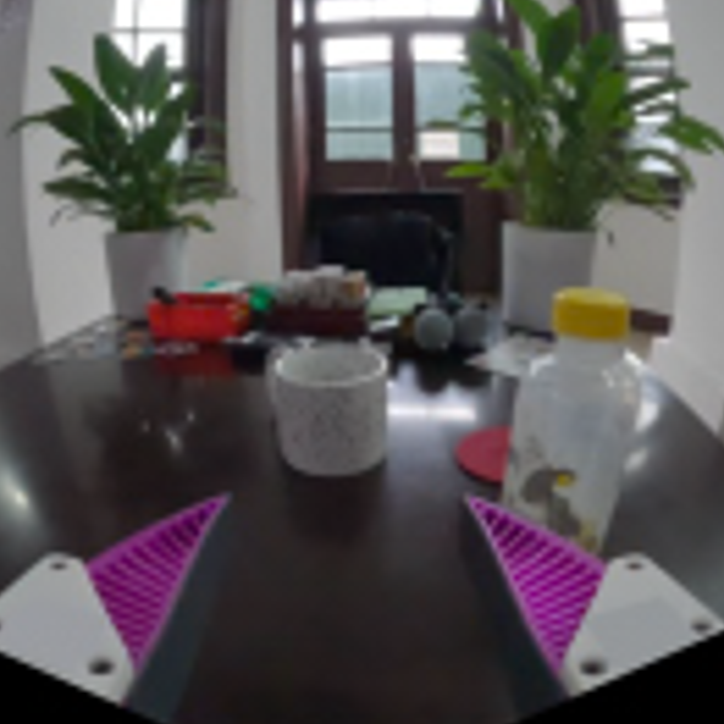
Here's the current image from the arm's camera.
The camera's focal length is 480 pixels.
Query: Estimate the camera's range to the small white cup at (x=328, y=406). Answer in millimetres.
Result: 347
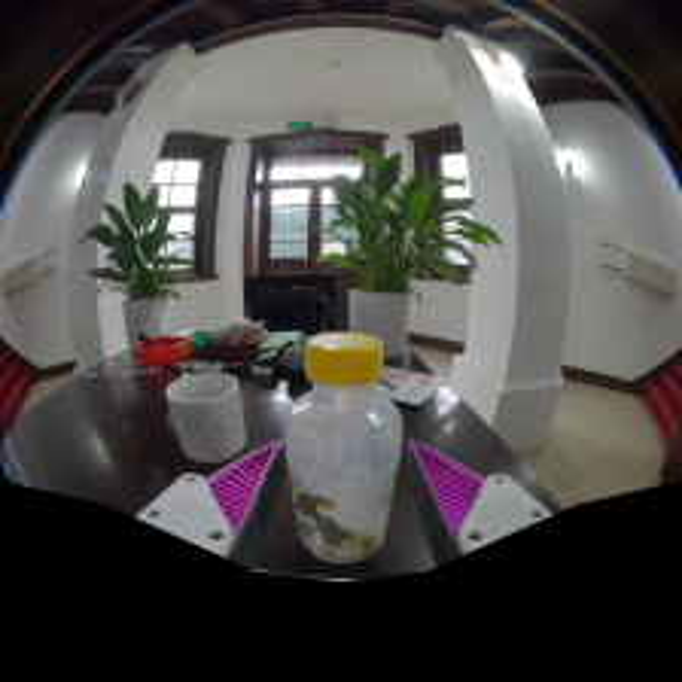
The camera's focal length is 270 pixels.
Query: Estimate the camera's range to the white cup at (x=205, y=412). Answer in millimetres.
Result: 237
